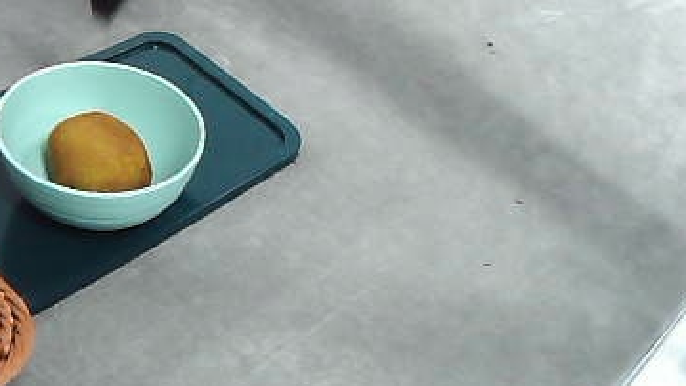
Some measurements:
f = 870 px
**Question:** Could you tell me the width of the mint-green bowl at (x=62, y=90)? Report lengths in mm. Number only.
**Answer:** 120

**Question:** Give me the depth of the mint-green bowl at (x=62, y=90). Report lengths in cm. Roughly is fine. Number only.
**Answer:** 54

